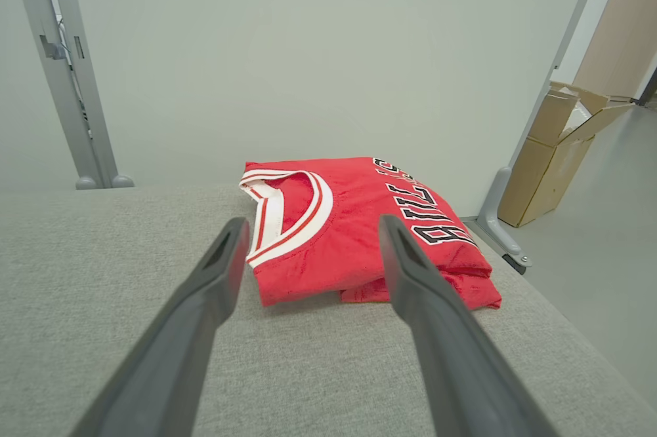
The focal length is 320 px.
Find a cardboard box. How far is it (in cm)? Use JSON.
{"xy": [553, 151], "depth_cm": 90.6}
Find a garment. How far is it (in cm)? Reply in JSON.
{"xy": [323, 198], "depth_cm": 28.5}
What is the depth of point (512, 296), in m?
0.291
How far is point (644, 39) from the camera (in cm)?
282.2
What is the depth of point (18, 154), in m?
0.609
